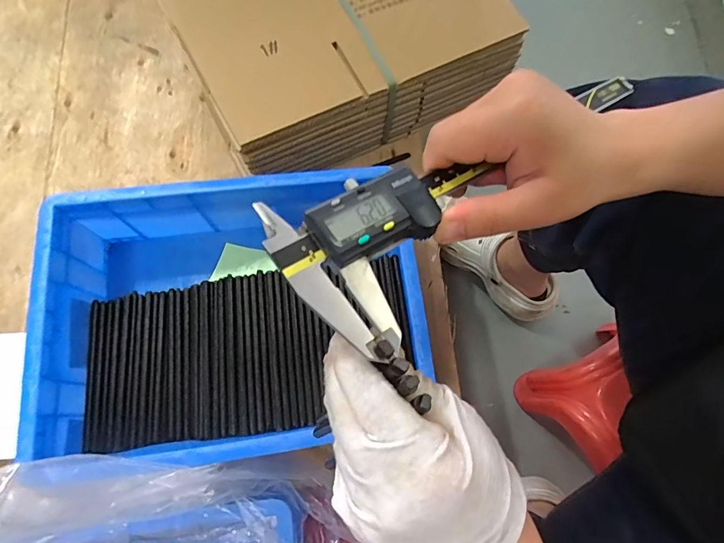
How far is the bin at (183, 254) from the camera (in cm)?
49.1
